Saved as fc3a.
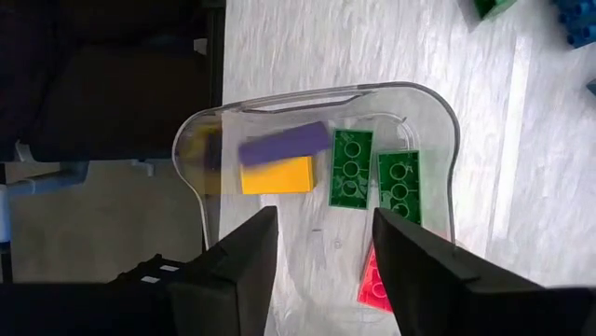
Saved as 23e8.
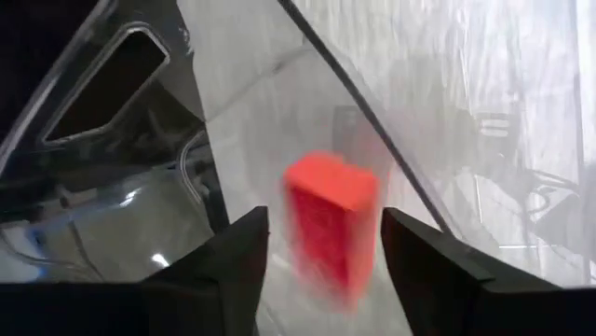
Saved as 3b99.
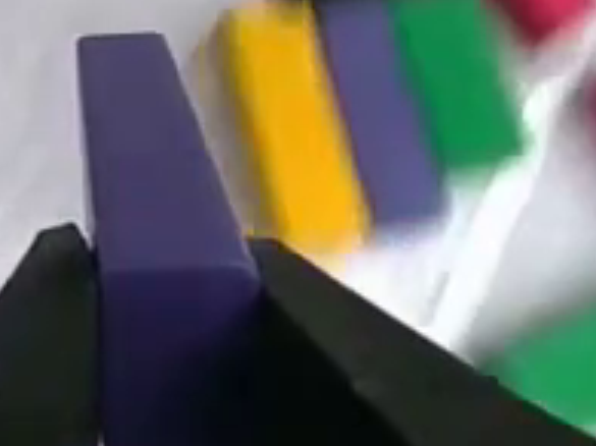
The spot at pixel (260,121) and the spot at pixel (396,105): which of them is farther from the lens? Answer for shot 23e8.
Probably the spot at pixel (260,121).
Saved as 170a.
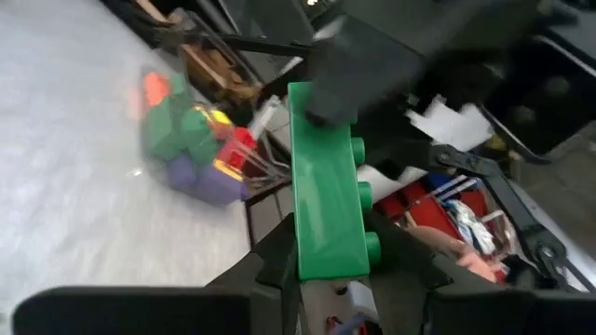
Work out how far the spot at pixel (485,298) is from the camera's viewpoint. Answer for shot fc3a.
Depth: 5.3 centimeters.
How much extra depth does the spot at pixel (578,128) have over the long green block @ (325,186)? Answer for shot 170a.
The spot at pixel (578,128) is 4.3 centimeters farther back.
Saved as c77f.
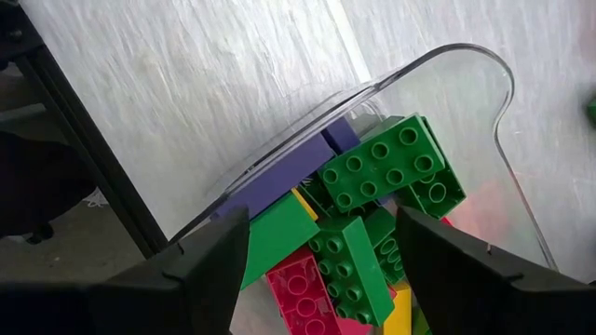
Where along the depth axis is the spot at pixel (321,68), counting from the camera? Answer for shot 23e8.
Estimated at 17.5 centimeters.
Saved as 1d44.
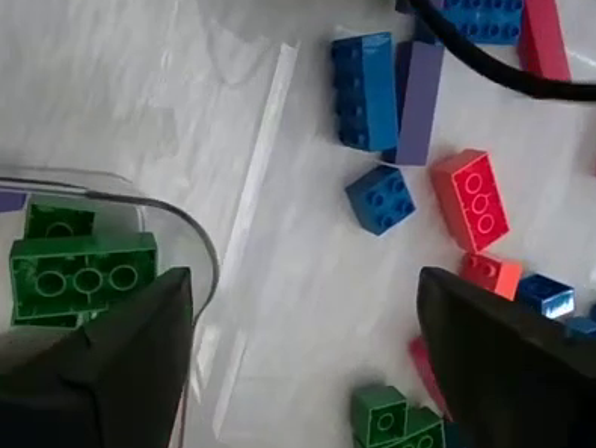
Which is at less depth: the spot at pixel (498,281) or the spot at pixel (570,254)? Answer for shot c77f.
Should be the spot at pixel (498,281).
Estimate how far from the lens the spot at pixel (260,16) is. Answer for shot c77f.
That's 20.2 centimeters.
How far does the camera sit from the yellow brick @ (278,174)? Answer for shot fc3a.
25.5 centimeters or so.
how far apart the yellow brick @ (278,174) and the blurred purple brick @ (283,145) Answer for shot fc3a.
Looks like 2.7 centimeters.
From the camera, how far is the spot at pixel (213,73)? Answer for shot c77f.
The depth is 20.3 centimeters.
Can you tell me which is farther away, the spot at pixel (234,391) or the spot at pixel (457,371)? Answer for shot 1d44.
That would be the spot at pixel (234,391).
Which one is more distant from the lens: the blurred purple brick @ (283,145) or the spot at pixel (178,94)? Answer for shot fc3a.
The spot at pixel (178,94) lies farther out.
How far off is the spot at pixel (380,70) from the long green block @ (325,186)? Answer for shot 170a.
approx 3.7 centimeters
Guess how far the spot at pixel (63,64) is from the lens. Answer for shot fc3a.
Estimated at 58.5 centimeters.
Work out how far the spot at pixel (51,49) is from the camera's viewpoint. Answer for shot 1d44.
23.2 centimeters or so.
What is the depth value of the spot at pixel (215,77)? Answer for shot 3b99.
Approximately 31.2 centimeters.
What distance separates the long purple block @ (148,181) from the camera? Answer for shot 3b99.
It's 10.9 centimeters away.
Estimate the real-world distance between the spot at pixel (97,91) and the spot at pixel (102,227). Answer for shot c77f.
They're about 76.1 centimeters apart.
